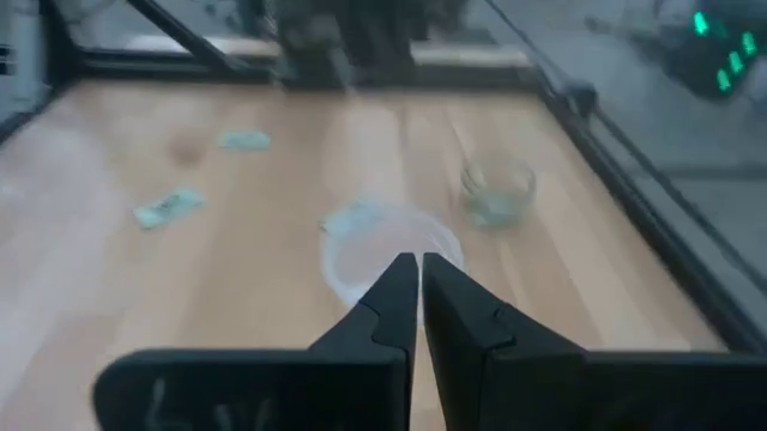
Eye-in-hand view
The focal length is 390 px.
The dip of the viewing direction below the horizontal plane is 43 deg.
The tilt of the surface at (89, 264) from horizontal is 0 deg.
